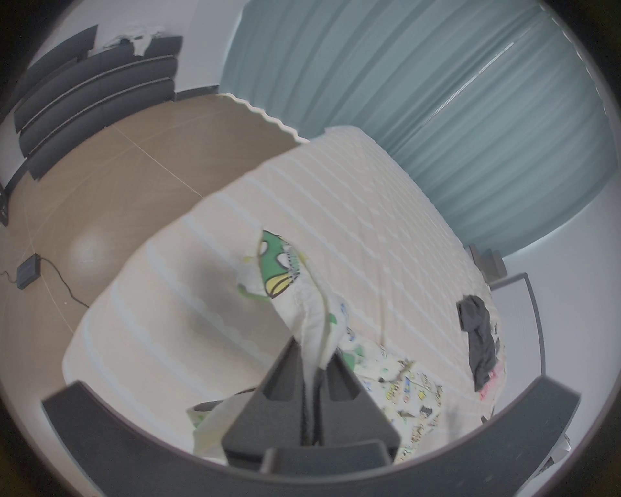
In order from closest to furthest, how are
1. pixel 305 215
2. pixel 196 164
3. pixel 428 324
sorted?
pixel 305 215
pixel 428 324
pixel 196 164

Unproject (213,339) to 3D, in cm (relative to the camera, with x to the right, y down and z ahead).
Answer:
(-12.3, 11.6, 17.8)

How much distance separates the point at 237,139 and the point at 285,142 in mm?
394

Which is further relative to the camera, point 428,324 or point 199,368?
point 428,324

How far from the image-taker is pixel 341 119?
3.527ft

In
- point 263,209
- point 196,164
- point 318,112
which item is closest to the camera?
point 263,209

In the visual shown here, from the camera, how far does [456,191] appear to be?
105.8 centimetres

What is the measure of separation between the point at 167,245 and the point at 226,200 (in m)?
0.127

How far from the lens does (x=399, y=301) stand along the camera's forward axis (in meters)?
0.379

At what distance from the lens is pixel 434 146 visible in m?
0.921

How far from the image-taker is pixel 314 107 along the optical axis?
106.9 centimetres

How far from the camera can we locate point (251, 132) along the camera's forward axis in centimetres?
106.7

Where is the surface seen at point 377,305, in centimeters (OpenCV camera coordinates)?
(14.6, 12.4, 33.6)

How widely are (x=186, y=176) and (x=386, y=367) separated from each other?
1061 millimetres

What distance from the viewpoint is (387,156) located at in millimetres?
923

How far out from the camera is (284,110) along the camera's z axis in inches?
45.52

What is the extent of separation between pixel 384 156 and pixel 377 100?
1.560 feet

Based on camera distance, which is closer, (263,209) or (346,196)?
(263,209)

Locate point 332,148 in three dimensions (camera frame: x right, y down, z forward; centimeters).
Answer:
(8.3, -37.4, 56.9)

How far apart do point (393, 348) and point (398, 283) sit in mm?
167

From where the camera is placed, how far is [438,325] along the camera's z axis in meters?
0.435

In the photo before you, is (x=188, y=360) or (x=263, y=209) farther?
(x=263, y=209)

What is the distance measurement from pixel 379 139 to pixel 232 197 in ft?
4.134
